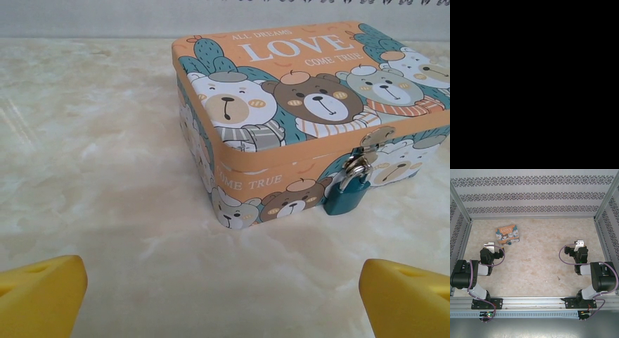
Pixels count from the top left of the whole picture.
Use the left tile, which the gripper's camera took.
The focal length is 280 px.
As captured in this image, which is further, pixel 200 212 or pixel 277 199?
pixel 200 212

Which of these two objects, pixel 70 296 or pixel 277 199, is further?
pixel 277 199

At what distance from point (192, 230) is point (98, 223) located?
0.06 metres

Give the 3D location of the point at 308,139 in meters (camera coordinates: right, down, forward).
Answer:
(0.042, -0.015, 0.132)

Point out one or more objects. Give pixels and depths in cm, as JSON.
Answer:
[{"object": "padlock", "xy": [345, 196], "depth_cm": 17.7}]

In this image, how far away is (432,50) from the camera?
38.1 cm

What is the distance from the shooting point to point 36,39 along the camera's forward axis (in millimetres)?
357

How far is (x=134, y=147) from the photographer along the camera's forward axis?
228mm

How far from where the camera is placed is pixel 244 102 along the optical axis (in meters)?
0.15

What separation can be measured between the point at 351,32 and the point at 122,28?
31.7cm

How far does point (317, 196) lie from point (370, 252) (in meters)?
0.05

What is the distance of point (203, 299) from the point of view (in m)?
0.15

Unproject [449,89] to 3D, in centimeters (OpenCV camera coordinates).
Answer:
(14.2, -5.1, 16.9)

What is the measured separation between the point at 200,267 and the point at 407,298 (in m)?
0.11

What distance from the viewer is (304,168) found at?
15.0 cm

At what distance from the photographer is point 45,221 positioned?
179 millimetres

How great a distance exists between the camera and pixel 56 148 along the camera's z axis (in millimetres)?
225

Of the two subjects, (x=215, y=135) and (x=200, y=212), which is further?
(x=200, y=212)
